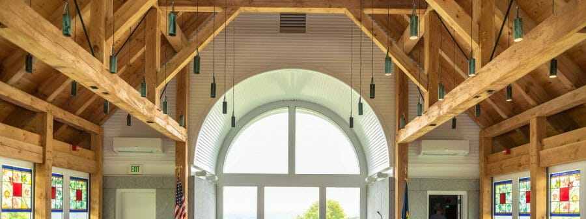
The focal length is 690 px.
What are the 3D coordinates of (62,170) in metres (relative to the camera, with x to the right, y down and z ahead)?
(-3.86, 1.02, 11.62)

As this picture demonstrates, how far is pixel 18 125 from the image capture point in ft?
34.5

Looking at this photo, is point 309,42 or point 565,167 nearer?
point 565,167

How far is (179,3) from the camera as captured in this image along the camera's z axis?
1107 centimetres

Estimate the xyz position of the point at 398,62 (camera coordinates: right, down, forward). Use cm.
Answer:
(169, -74, 1107)

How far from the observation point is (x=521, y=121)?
11.1 m

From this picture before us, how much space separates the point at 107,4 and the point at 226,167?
803 cm

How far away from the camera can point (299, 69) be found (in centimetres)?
1312

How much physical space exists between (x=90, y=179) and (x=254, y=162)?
4047mm

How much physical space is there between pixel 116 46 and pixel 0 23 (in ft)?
19.2

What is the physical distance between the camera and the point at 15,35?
18.2 feet

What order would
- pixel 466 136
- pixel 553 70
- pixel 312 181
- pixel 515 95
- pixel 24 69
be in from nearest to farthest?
pixel 553 70, pixel 24 69, pixel 515 95, pixel 466 136, pixel 312 181

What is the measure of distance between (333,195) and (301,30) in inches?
175

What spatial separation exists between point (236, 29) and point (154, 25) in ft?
9.06

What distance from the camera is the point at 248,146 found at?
1600cm

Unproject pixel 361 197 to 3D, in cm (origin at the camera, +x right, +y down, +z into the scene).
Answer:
(156, 201, 1577)

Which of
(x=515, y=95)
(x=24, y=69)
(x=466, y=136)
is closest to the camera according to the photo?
(x=24, y=69)

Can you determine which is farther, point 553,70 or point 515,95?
point 515,95

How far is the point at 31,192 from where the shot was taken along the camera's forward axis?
10.3m

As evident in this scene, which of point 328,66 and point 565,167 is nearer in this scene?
point 565,167

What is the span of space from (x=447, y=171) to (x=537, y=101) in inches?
119

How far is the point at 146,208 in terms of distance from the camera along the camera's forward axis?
13.6 m

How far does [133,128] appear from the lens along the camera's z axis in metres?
13.1
